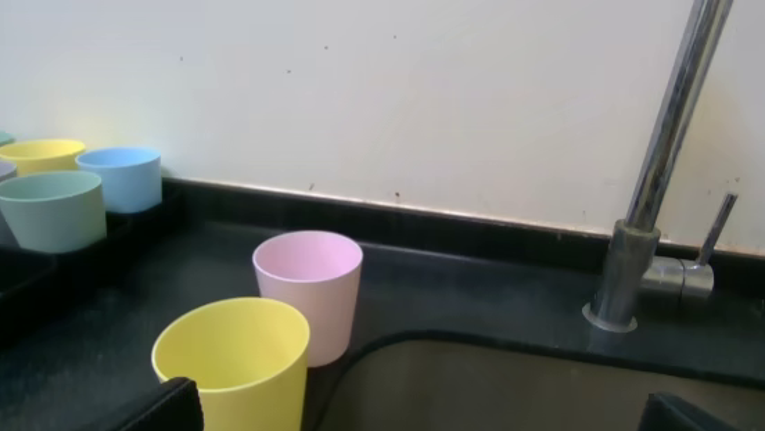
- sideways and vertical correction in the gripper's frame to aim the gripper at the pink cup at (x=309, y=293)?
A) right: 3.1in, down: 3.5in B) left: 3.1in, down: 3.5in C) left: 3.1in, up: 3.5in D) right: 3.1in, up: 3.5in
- B
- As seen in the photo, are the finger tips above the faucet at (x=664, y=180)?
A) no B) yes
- A
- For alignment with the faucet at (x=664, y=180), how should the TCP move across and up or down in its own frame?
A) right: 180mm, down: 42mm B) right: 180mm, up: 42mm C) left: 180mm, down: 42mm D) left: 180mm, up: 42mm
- A
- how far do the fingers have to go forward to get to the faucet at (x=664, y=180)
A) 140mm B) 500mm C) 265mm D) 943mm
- C
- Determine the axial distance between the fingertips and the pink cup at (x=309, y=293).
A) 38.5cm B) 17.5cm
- B
